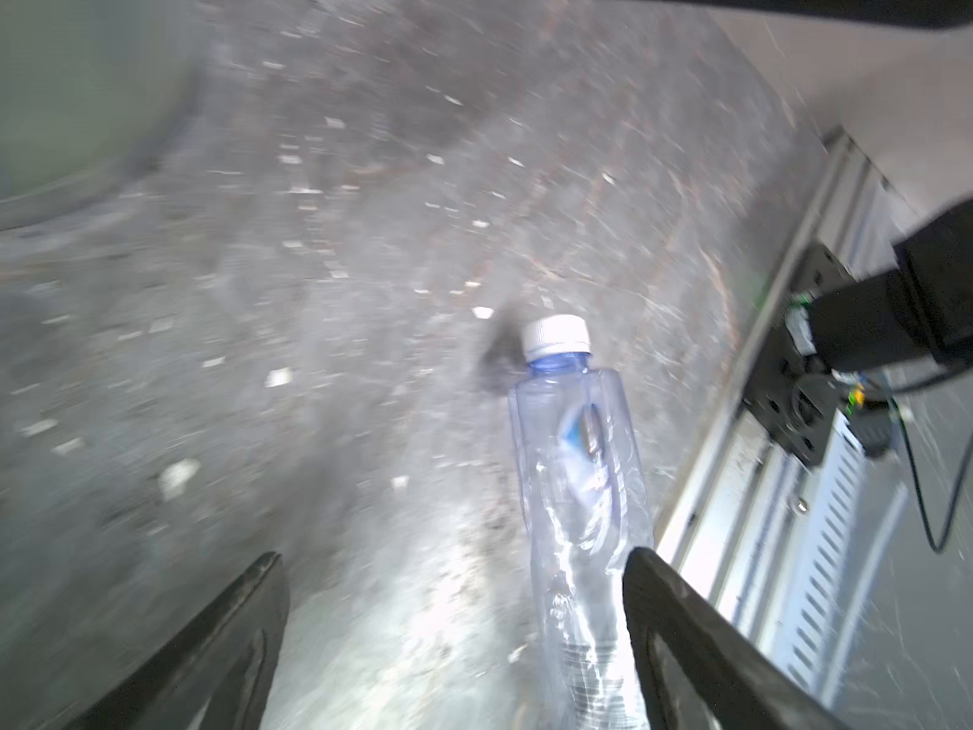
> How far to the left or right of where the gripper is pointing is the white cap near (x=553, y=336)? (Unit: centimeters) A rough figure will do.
right by 5 cm
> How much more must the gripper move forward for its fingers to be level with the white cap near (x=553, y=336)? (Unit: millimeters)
119 mm
